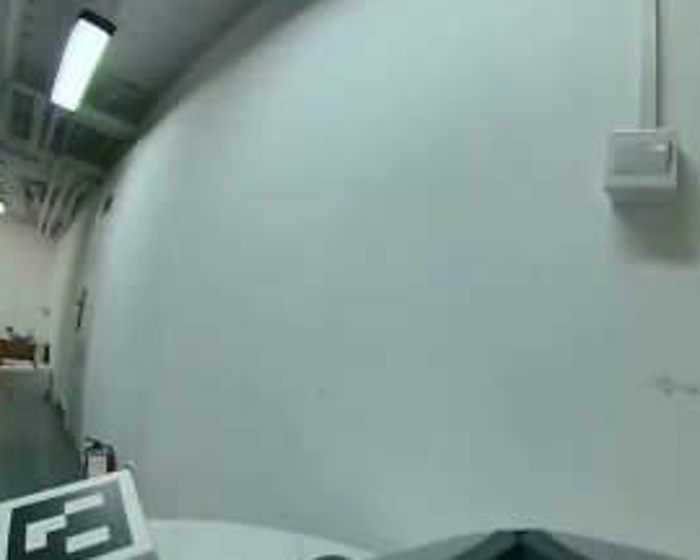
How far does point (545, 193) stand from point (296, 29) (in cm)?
118.6

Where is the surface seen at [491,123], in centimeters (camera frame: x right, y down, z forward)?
(20.7, -25.6, 58.3)

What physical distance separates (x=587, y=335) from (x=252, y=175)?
3.271ft

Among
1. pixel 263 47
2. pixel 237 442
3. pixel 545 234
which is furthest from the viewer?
pixel 263 47

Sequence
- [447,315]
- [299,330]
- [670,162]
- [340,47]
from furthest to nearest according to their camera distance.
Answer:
[340,47] → [299,330] → [447,315] → [670,162]

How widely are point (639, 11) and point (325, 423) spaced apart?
0.86 m

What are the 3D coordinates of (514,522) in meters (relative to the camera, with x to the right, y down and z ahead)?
(0.181, 0.300, 0.397)

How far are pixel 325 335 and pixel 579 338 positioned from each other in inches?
18.17

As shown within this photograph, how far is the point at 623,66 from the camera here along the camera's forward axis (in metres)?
0.44

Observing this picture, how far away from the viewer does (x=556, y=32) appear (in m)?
0.54

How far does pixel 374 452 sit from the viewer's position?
59.1 cm

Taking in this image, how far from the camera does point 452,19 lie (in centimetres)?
73.7

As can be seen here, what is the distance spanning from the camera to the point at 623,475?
1.041 feet

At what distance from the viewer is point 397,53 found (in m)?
0.83

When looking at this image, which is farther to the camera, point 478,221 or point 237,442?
point 237,442

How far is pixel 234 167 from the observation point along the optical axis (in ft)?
4.18

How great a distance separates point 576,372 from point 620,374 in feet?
0.17

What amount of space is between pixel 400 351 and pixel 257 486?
0.48 m

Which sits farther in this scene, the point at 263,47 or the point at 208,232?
the point at 263,47

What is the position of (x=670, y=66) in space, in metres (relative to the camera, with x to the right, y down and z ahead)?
(0.401, -0.319, 0.386)

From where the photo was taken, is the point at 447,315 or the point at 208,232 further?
the point at 208,232

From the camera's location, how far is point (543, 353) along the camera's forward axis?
428 mm

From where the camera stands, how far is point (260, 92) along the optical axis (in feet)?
4.34
